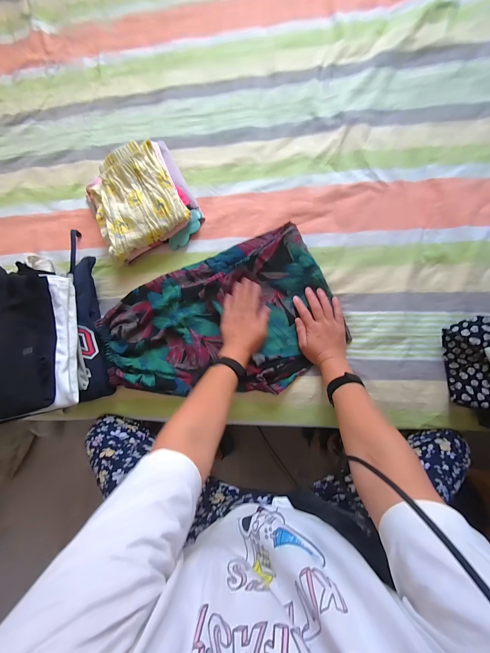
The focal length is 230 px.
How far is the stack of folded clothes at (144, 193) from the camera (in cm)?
56.6
